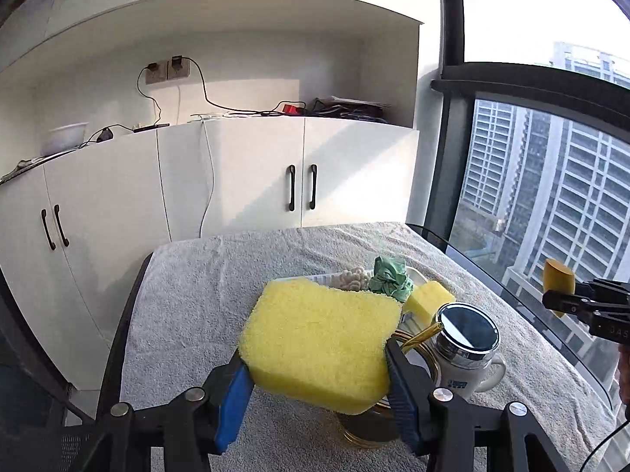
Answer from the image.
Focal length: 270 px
[request] distance from camera to the green scrunchie near (390, 279), in metres? Answer in a sentence.
[reply] It's roughly 0.367 m from the lens.
[request] Planning a pinch grasp on the yellow sponge near (313, 342): how wide is it, in metres? Answer in a sentence.
[reply] It's about 0.058 m across.
[request] Depth reading at the yellow sponge near (313, 342), in metres? Answer in a sentence.
[reply] The yellow sponge near (313, 342) sits about 0.102 m away.
